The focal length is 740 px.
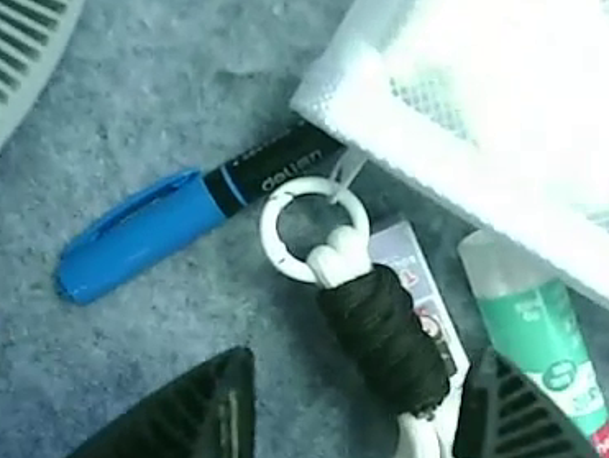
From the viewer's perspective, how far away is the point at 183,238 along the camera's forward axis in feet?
0.53

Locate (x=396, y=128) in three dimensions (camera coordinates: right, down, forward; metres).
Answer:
(0.016, -0.017, 0.127)

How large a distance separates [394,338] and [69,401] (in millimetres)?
82

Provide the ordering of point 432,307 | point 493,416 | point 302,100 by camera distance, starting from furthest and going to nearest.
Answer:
point 432,307 > point 302,100 > point 493,416

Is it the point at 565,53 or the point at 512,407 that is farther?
the point at 565,53

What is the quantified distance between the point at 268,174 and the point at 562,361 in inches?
2.96

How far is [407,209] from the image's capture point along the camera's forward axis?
17.2 cm

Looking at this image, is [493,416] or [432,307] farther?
[432,307]

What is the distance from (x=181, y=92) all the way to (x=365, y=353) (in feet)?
0.23

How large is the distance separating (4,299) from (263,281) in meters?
0.06

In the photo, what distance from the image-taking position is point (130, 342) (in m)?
0.17

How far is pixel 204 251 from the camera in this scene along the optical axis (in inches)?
6.78

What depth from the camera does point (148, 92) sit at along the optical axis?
0.17 m

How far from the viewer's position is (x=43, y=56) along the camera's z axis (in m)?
0.12

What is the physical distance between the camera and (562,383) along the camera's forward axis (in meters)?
0.16

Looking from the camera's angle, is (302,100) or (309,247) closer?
(302,100)

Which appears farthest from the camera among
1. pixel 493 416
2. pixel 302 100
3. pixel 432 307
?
pixel 432 307

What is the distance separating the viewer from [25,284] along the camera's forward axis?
0.17 m

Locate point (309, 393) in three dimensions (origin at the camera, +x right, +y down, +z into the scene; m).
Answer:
(0.001, 0.040, 0.178)

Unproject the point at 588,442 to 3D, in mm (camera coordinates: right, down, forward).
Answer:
(38, 29, 100)

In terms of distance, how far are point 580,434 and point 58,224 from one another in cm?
12.0

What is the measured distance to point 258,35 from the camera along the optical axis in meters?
0.17
